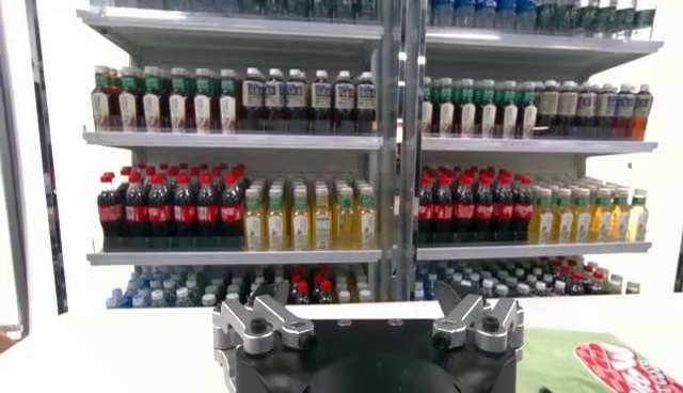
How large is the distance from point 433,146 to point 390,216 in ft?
0.899

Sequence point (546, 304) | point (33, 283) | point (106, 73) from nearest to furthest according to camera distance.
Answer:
point (546, 304)
point (106, 73)
point (33, 283)

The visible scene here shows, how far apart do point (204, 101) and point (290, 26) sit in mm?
350

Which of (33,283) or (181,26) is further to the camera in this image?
(33,283)

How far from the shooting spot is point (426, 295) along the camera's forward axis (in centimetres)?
123.8

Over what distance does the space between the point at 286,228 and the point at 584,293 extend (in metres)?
1.071

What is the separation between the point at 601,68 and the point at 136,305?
1935 mm

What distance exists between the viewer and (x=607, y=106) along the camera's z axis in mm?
1207

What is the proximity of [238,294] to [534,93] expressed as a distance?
3.951 ft

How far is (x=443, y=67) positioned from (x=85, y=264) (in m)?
1.832

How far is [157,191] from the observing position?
1.049 metres

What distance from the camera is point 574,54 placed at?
1257mm

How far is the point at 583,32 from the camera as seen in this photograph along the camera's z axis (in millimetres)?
1195

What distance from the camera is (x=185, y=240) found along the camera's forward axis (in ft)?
3.567

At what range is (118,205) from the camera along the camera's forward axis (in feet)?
3.432

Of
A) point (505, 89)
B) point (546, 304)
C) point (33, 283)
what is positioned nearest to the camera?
point (546, 304)

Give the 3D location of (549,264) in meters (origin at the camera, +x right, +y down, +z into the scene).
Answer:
(0.818, 0.258, 1.391)

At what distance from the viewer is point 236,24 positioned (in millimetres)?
1052

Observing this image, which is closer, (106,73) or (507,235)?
(106,73)

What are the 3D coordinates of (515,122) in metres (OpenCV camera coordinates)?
(0.591, -0.267, 1.202)

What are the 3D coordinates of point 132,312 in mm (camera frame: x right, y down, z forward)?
(-338, 180, 555)

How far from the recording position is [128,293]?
117.3 cm

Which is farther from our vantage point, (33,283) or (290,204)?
(33,283)
